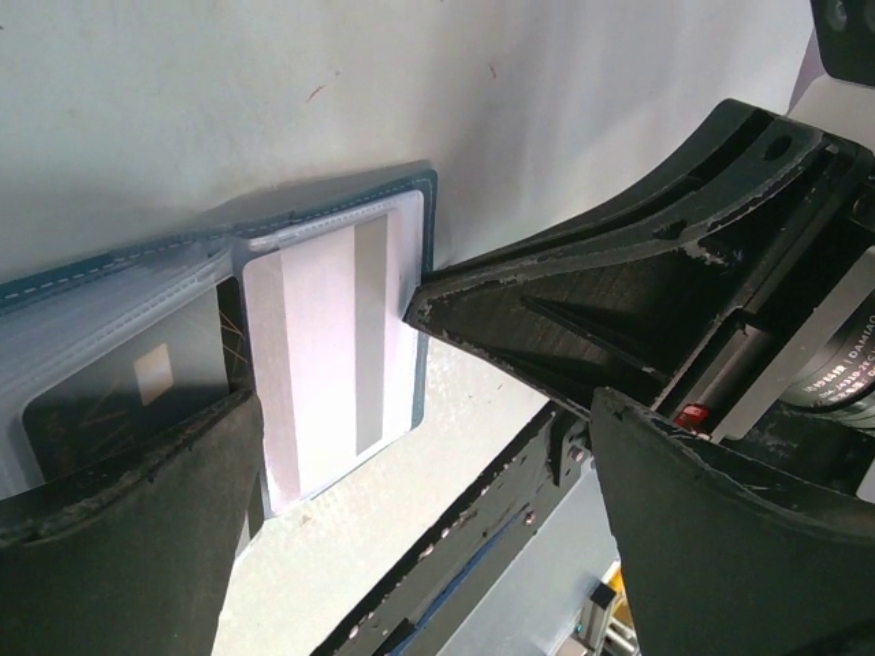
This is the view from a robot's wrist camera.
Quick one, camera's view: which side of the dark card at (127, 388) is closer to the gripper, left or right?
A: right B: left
A
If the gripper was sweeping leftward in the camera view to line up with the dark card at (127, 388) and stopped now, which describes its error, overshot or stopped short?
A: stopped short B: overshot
A
